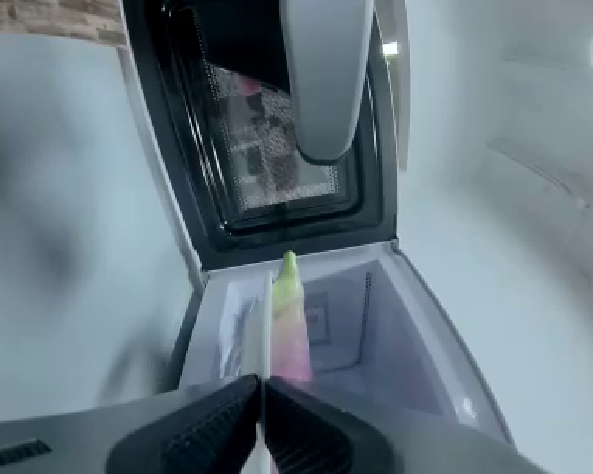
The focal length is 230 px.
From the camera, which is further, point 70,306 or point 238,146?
point 238,146

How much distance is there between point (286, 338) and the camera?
14.1 cm

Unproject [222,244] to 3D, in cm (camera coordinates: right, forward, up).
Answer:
(-8.6, 26.6, -0.8)

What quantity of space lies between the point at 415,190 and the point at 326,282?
2556mm

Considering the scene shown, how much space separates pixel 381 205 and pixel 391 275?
7.6 cm

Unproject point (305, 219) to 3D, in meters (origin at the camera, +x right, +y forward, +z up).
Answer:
(0.010, 0.265, 0.019)

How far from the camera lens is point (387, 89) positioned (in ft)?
0.692

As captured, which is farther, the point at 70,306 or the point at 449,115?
the point at 449,115

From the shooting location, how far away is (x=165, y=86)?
19.8 cm

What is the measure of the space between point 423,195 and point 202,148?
101.68 inches

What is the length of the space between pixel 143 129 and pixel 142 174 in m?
0.050

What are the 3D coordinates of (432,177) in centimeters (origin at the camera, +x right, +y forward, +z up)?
(150.0, 245.0, 66.7)

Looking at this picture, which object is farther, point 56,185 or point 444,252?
point 444,252

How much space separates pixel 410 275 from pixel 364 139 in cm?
14.9

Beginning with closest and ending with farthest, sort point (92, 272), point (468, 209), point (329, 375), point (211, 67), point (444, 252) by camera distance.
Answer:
1. point (92, 272)
2. point (211, 67)
3. point (329, 375)
4. point (444, 252)
5. point (468, 209)

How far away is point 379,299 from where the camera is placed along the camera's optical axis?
0.277m

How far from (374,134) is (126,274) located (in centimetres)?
26.6

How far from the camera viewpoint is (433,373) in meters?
0.152

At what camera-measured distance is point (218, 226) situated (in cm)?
25.7

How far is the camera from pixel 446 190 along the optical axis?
238.8 cm

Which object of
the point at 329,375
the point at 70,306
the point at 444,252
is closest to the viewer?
the point at 70,306

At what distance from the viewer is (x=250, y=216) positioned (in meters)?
0.264

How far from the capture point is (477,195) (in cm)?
224.7
